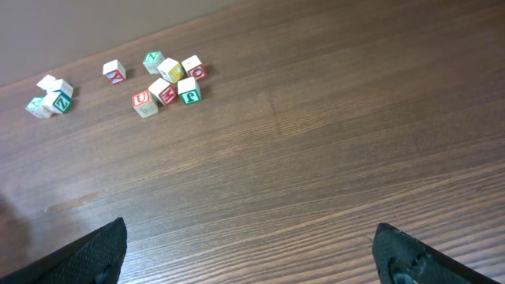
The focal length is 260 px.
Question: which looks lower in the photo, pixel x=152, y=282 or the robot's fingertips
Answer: pixel x=152, y=282

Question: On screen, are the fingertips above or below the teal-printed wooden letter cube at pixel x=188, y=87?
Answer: below

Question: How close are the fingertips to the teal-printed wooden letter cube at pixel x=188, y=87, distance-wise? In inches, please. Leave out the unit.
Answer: 14.5

